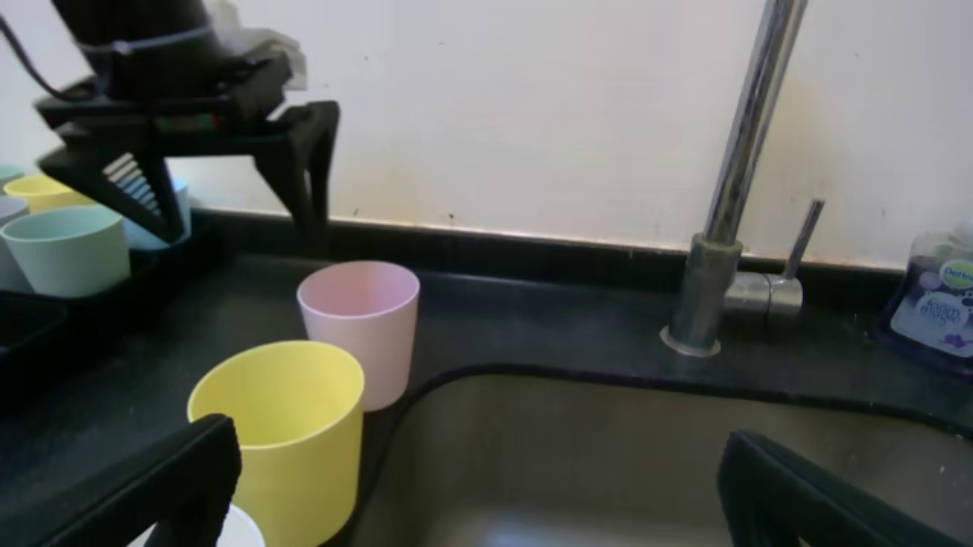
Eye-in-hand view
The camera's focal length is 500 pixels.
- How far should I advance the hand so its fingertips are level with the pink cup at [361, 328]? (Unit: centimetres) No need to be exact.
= 16
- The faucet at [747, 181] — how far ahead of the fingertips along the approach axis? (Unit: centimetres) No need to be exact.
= 26
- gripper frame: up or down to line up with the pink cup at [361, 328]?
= down
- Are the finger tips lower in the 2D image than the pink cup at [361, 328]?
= yes
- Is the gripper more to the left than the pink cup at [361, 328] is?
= no
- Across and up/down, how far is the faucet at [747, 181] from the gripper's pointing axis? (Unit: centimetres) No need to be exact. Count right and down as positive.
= (18, 3)
